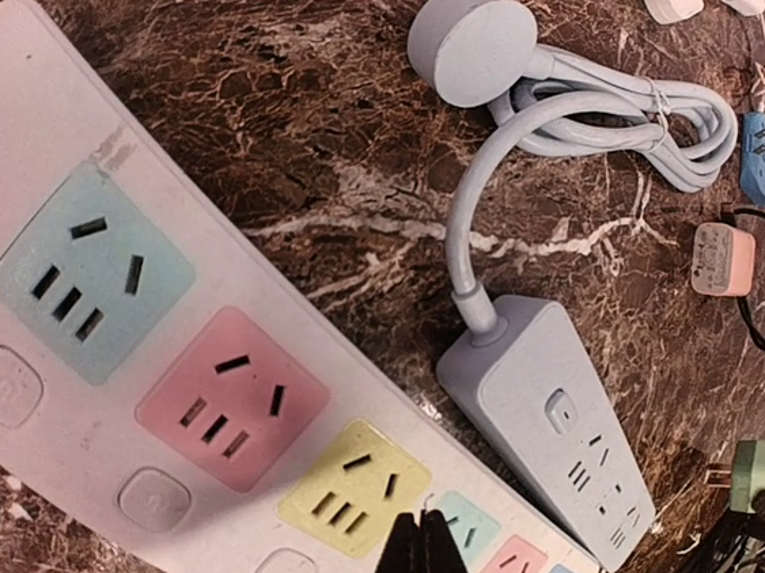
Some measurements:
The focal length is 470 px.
How should the gripper move sideways to get away from the white power strip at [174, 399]: to the left or to the right? right
Looking at the picture, is the pink square block at [235, 399] to the right or to the left of the fingertips? left
